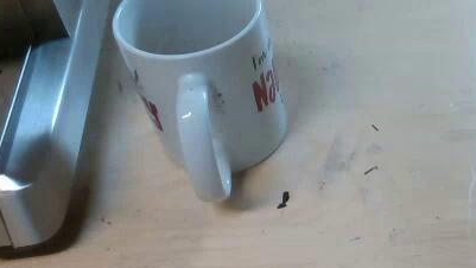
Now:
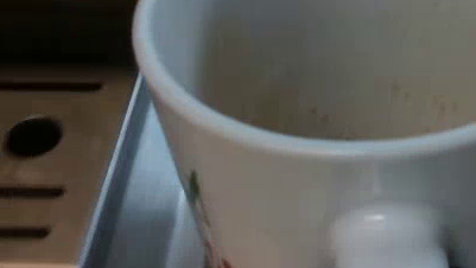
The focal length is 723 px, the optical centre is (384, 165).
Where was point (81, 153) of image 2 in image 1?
out of view
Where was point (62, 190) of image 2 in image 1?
out of view
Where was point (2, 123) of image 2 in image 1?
out of view
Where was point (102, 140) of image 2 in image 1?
[0, 101]
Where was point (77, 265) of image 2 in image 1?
out of view
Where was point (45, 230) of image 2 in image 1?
out of view
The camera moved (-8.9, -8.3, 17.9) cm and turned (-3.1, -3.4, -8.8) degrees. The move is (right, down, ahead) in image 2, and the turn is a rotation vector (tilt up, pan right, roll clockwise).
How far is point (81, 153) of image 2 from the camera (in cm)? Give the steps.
In image 1: out of view, so can't triangulate
Estimated depth ~ 24.7 cm
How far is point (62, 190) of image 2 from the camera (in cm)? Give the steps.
In image 1: out of view, so can't triangulate
Estimated depth ~ 23.9 cm
